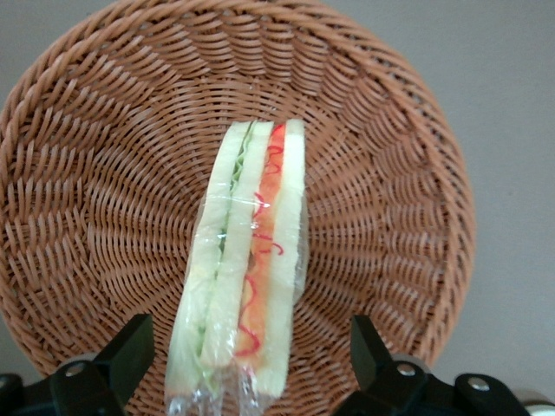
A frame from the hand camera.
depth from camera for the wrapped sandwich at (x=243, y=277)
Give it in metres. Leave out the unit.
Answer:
0.145
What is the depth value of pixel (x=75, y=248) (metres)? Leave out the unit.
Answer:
0.242
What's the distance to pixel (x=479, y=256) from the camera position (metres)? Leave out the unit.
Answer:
0.252
